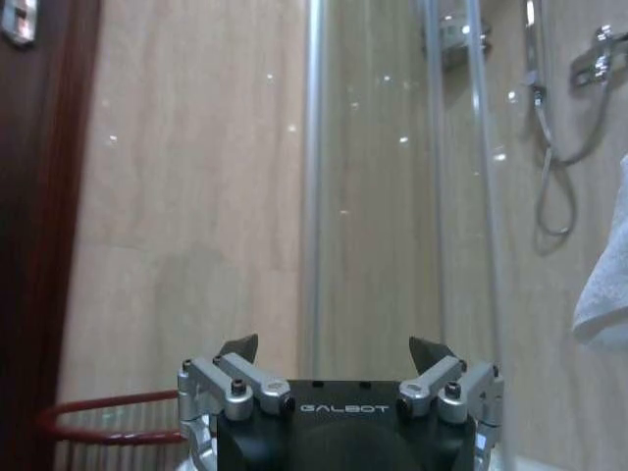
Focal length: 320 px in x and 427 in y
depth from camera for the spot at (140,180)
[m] 0.674 metres
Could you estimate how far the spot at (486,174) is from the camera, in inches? 24.1 inches
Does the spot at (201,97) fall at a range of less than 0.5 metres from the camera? no
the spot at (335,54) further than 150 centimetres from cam no
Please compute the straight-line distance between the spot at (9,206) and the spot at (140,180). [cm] 23.3 centimetres
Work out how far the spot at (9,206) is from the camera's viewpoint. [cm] 61.1 centimetres
